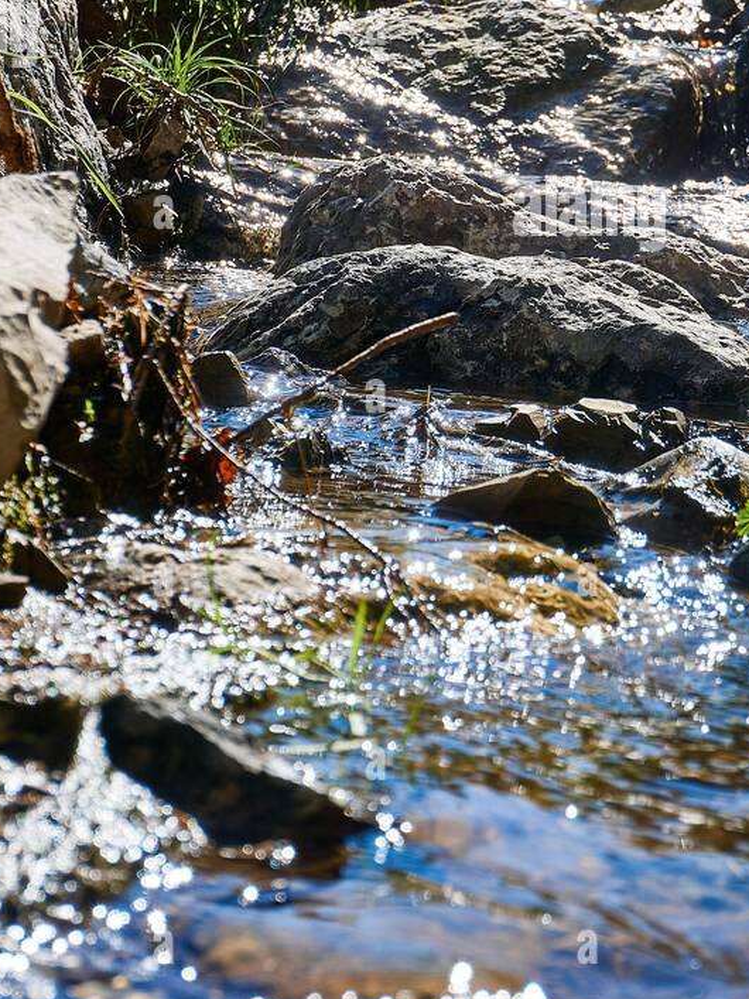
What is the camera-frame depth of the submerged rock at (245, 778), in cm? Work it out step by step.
Edges: (99, 706), (337, 846)
Real size across the view ≈ 33.5 cm
Size in the image = √((337 − 99)² + (846 − 706)²) = 276 px
Focal length ≈ 1620 px
Depth = focal length × real size ÷ size in the image = 1620 × 33.5 ÷ 276 = 196.6 cm
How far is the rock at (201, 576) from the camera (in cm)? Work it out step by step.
Edges: (83, 579), (317, 585)
Real size across the view ≈ 37.8 cm
Size in the image = √((317 − 83)² + (585 − 579)²) = 234 px
Depth = focal length × real size ÷ size in the image = 1620 × 37.8 ÷ 234 = 261.7 cm
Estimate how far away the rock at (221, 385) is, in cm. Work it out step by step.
Edges: (221, 351), (221, 412)
Real size across the view ≈ 15.3 cm
Size in the image = 412 − 351 = 61 px
Depth = focal length × real size ÷ size in the image = 1620 × 15.3 ÷ 61 = 406.3 cm
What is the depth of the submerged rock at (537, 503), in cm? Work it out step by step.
Edges: (445, 496), (614, 537)
Real size across the view ≈ 36.7 cm
Size in the image = √((614 − 445)² + (537 − 496)²) = 174 px
Depth = focal length × real size ÷ size in the image = 1620 × 36.7 ÷ 174 = 341.7 cm
